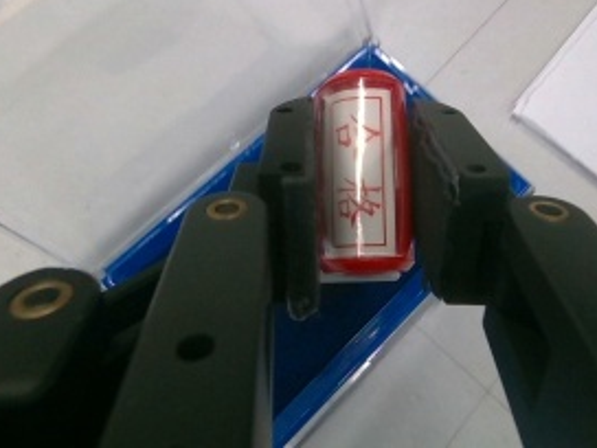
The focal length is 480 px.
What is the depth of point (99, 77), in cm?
19.9
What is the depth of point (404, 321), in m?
0.161
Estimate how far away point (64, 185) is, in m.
0.186
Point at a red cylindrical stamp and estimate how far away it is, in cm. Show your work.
Location: (365, 222)
Opposite edges: (360, 70), (367, 272)
Size in the image = sqrt((367 - 360)^2 + (272 - 70)^2) = 202 px
True size ≈ 4.4 cm
Depth = focal length * true size / size in the image = 480 * 4.4 / 202 = 10.5 cm
